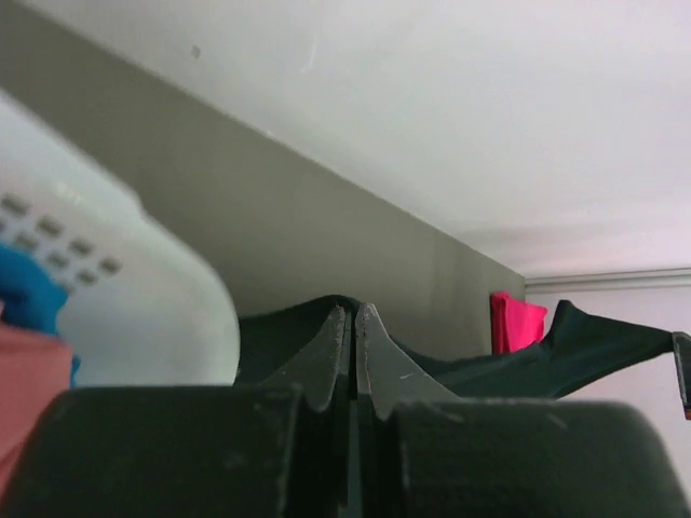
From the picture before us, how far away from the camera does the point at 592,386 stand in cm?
83.0

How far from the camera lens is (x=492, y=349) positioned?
2.282 ft

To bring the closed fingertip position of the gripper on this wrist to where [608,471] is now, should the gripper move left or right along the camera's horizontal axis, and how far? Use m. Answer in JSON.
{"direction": "right", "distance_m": 0.017}

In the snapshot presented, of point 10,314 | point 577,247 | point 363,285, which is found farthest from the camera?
point 577,247

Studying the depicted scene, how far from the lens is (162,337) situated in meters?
0.15

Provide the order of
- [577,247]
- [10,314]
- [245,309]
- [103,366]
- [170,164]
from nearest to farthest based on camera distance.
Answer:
[10,314] → [103,366] → [170,164] → [245,309] → [577,247]

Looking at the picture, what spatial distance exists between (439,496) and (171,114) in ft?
0.91

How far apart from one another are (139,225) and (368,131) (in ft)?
0.75

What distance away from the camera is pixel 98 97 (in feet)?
0.74

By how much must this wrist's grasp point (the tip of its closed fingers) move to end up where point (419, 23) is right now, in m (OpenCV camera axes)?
(0.034, -0.140, 0.065)

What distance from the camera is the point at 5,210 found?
4.44 inches

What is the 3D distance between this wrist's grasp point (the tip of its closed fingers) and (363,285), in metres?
0.26

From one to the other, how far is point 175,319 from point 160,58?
0.18 metres

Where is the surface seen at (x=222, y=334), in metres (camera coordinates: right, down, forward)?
(-0.046, 0.026, 0.150)

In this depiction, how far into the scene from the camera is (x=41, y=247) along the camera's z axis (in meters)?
0.13

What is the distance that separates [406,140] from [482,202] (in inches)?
6.52

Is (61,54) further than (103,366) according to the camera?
Yes

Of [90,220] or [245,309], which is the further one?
[245,309]

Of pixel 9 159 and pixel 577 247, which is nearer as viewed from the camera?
pixel 9 159

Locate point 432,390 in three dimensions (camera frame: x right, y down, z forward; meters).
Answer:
(0.015, 0.024, 0.077)

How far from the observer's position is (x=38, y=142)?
10.8 cm

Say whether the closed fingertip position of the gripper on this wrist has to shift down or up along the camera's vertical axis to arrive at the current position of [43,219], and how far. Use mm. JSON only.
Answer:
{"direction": "up", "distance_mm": 30}

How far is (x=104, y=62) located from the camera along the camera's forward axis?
0.23 m

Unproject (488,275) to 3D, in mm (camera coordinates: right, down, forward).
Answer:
(230, 27, 704)

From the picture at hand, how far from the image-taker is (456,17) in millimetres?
210

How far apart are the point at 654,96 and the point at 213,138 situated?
0.29 meters

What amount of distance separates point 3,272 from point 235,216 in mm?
175
